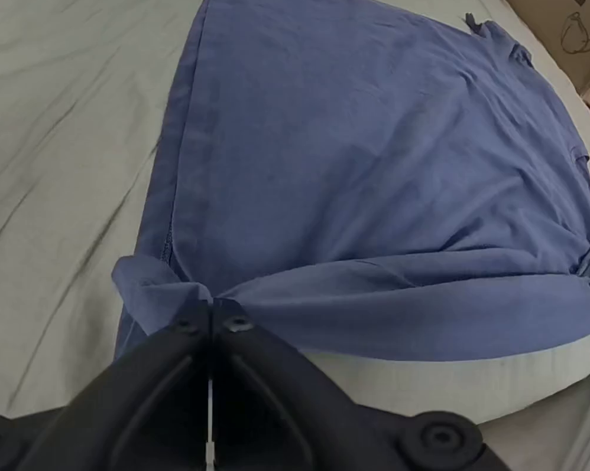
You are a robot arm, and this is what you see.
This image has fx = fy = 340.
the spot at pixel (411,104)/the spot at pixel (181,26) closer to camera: The spot at pixel (181,26)
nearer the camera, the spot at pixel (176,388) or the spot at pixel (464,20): The spot at pixel (176,388)
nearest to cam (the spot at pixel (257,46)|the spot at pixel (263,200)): The spot at pixel (263,200)
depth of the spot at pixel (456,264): 8.6 inches
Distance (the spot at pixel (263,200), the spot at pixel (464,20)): 23.6 inches
